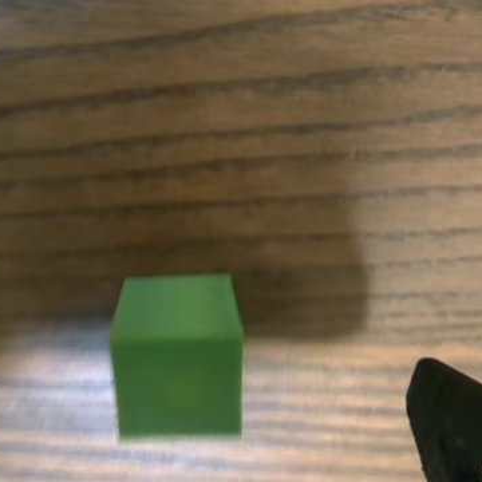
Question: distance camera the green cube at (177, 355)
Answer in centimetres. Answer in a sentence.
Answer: The green cube at (177, 355) is at a depth of 8.7 centimetres.

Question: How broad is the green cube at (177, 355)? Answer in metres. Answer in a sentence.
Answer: A grasp on the green cube at (177, 355) requires a jaw opening of about 0.026 metres.

